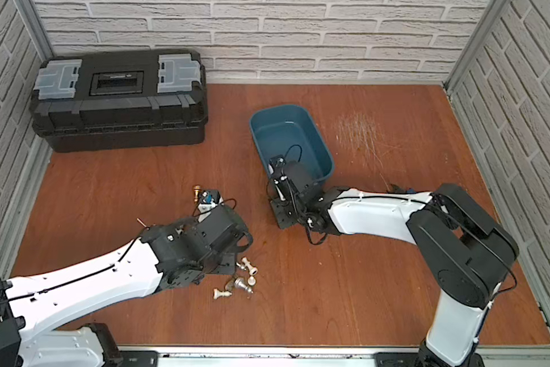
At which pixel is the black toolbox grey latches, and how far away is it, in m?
(135, 99), 0.954 m
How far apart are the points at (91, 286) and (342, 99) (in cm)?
90.2
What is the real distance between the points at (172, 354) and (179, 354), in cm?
1.2
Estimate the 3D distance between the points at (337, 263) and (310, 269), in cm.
6.1
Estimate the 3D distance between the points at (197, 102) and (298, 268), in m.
0.432
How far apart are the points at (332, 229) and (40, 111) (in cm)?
68.8
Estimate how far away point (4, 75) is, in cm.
97.5
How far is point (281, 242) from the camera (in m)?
0.920
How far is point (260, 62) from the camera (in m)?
1.219
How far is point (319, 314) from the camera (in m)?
0.827
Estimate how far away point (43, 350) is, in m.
0.527
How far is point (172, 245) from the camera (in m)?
0.578
